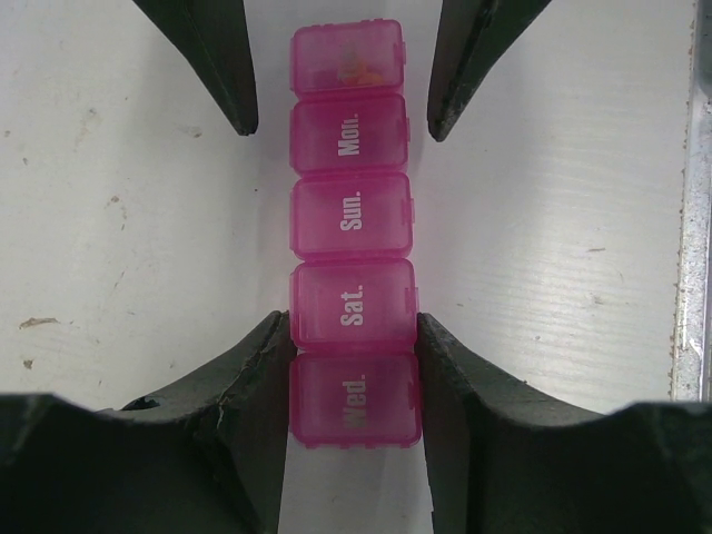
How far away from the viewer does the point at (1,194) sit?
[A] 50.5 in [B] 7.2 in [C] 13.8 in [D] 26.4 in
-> [B]
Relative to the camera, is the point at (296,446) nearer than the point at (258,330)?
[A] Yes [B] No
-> [B]
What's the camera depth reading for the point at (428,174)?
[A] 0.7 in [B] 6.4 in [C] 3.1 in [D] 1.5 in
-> [B]
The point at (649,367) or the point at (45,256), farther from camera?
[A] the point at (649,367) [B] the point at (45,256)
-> [B]
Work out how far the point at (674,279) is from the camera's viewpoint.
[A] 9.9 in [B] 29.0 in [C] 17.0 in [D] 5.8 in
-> [D]
